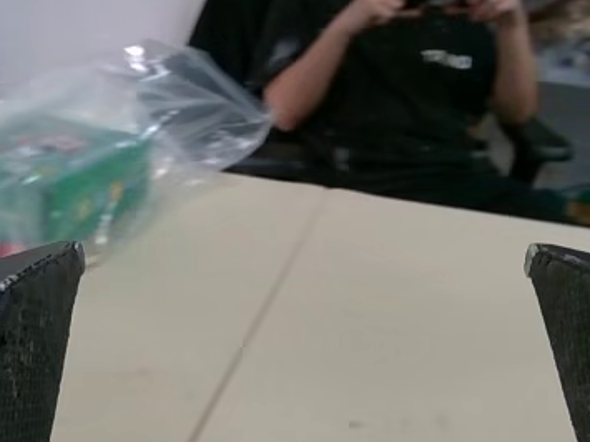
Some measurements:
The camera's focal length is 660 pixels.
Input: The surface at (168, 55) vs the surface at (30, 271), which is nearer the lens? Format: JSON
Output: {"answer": "surface at (30, 271)"}
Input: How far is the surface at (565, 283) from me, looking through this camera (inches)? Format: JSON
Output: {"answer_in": 3.6}
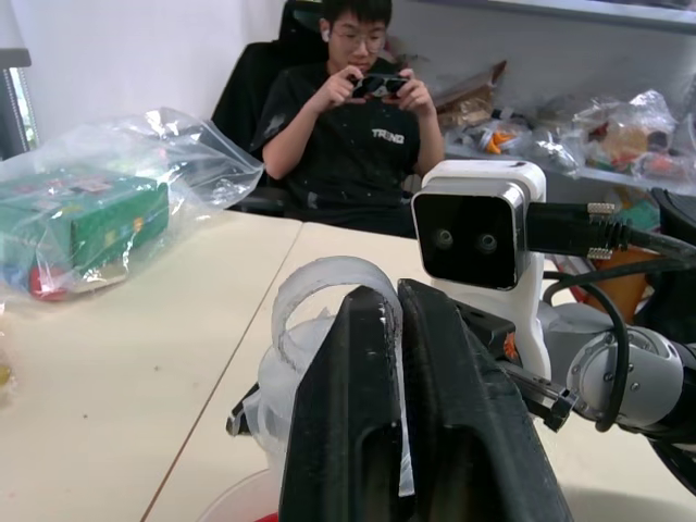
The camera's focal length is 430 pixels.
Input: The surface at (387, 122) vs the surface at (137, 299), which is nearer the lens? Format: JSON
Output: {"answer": "surface at (137, 299)"}
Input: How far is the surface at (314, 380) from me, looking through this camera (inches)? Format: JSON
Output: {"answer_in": 2.6}
